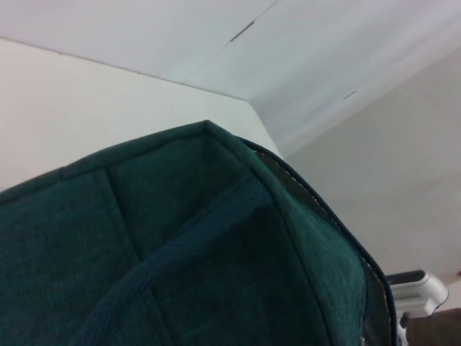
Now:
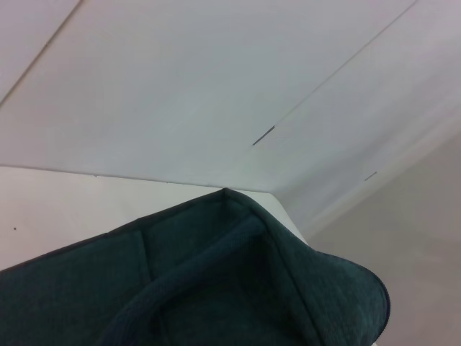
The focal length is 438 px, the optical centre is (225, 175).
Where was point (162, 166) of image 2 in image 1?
[132, 54]
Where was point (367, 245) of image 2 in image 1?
[340, 166]
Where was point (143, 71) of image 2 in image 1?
out of view
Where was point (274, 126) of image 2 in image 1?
[253, 21]
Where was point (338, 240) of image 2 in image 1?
[312, 160]
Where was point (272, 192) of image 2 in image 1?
[249, 100]
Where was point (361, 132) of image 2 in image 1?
[344, 42]
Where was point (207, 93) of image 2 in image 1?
out of view
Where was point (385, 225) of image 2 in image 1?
[359, 147]
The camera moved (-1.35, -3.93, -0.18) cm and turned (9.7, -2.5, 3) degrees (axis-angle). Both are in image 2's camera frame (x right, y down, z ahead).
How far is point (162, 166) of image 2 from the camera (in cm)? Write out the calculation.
Match in image 1: (132, 54)
Lens distortion: small
With the camera's turn undone = (132, 54) rotated by (-9.7, 2.5, -3) degrees = (150, 136)
Disparity in y = 136 - 166 = -30 px
Pixels from centre = 136 - 175 = -39 px
Depth = (focal length * move down - pixels from centre * move ahead) / disparity = (438 * (-3.93) - (-39) * (-0.18)) / (-30) = (-1721.34 - 7.02) / (-30) = -1728.36 / (-30) = 57.6 cm
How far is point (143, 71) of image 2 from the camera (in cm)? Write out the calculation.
Match in image 1: out of view, so can't triangulate
Depth by eye ≈ 39.9 cm
